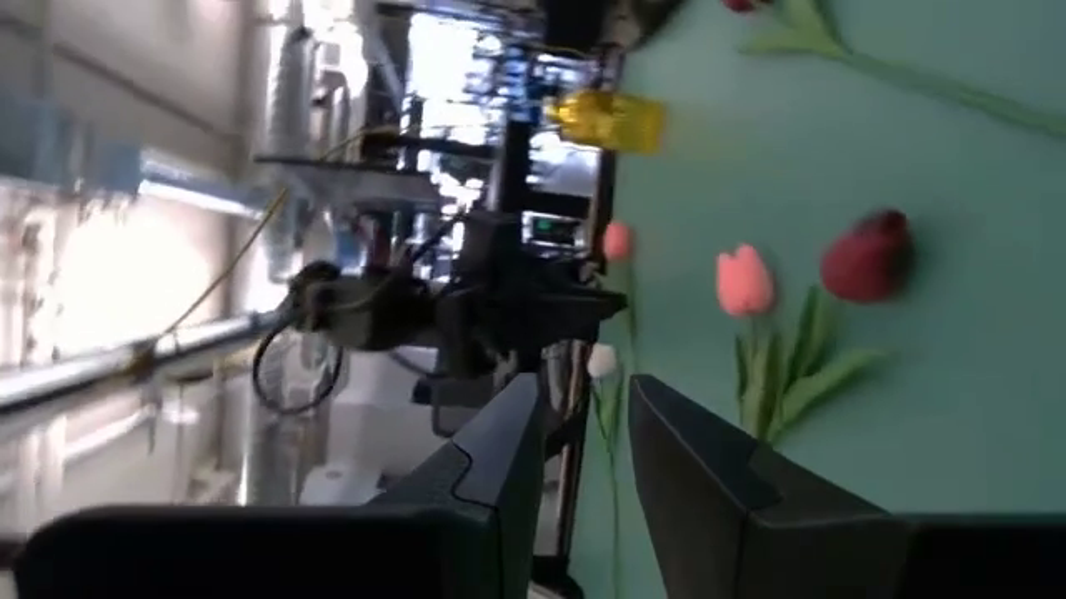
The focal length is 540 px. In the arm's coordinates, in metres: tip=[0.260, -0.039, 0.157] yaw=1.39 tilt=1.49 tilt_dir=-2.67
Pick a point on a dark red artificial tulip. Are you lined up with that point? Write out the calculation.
Dark red artificial tulip: at (868, 258)
Spot straight below the gripper: right of the image
Offset right in the image ≈ -0.064 m
Offset up in the image ≈ 0.096 m
Image right, in the arm's axes = (cos(yaw), sin(yaw)) = (cos(1.39), sin(1.39)) = (0.180, 0.984)
Image up, in the arm's axes = (-sin(yaw), cos(yaw)) = (-0.984, 0.180)
Move = offset right × image right + offset up × image up = -0.064 × (0.180, 0.984) + 0.096 × (-0.984, 0.180) = (-0.106, -0.046) m
Target = tip + move = (0.260, -0.039) + (-0.106, -0.046) = (0.154, -0.085) m
Distance to move = √((-0.106)² + (-0.046)²) = 0.116 m
Lined up (within 0.02 m)? 0.116 ≥ 0.02, so no
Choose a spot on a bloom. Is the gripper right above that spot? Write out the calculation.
Bloom: at (745, 285)
Spot straight below the gripper: right of the image
Offset right in the image ≈ -0.164 m
Offset up in the image ≈ 0.149 m
Image right, in the arm's axes = (cos(yaw), sin(yaw)) = (cos(1.39), sin(1.39)) = (0.180, 0.984)
Image up, in the arm's axes = (-sin(yaw), cos(yaw)) = (-0.984, 0.180)
Move = offset right × image right + offset up × image up = -0.164 × (0.180, 0.984) + 0.149 × (-0.984, 0.180) = (-0.176, -0.135) m
Target = tip + move = (0.260, -0.039) + (-0.176, -0.135) = (0.084, -0.174) m
Distance to move = √((-0.176)² + (-0.135)²) = 0.222 m
Lined up (within 0.02 m)? 0.222 ≥ 0.02, so no
